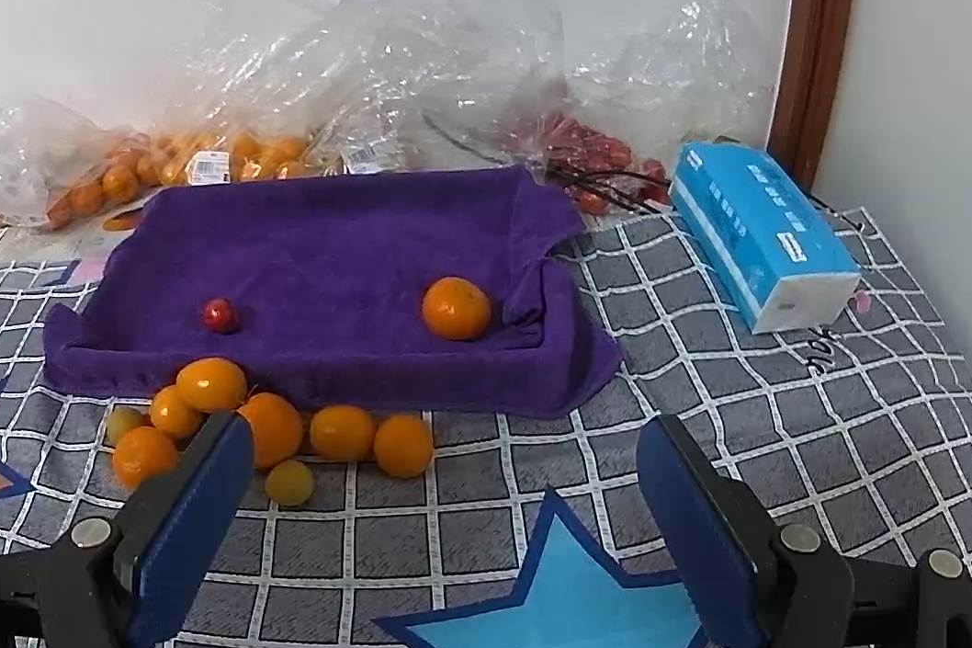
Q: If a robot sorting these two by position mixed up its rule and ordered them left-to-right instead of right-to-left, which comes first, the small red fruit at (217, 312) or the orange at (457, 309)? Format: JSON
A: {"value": "the small red fruit"}
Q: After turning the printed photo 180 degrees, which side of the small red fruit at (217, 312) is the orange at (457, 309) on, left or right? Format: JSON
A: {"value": "left"}
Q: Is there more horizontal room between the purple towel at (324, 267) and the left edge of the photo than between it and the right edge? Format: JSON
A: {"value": "no"}
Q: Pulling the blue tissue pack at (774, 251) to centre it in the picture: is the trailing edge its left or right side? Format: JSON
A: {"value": "right"}
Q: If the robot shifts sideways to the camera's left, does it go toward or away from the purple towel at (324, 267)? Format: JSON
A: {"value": "toward"}
